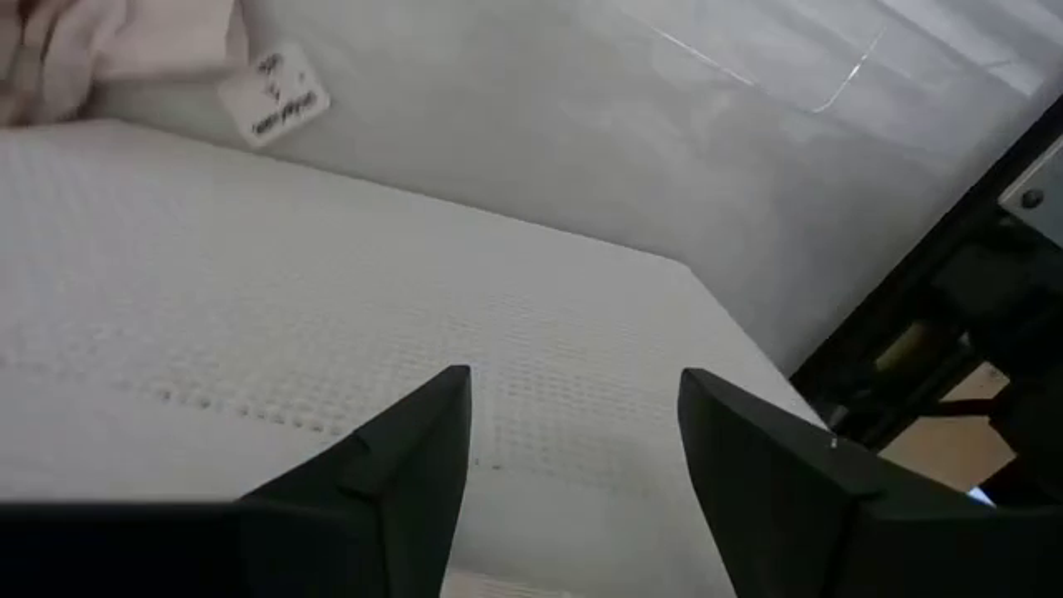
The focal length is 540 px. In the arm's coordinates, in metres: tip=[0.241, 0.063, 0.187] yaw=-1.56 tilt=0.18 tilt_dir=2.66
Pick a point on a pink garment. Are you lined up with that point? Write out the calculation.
Pink garment: at (75, 42)
Spot straight below the gripper: (584, 142)
Offset right in the image ≈ -0.250 m
Offset up in the image ≈ 0.048 m
Image right, in the arm's axes = (cos(yaw), sin(yaw)) = (cos(-1.56), sin(-1.56)) = (0.011, -1.000)
Image up, in the arm's axes = (-sin(yaw), cos(yaw)) = (1.000, 0.011)
Move = offset right × image right + offset up × image up = -0.250 × (0.011, -1.000) + 0.048 × (1.000, 0.011) = (0.045, 0.251) m
New position = tip + move = (0.241, 0.063) + (0.045, 0.251) = (0.286, 0.314) m
Length of the move = √(0.045² + 0.251²) = 0.255 m
Lined up (within 0.02 m)? 0.255 ≥ 0.02, so no
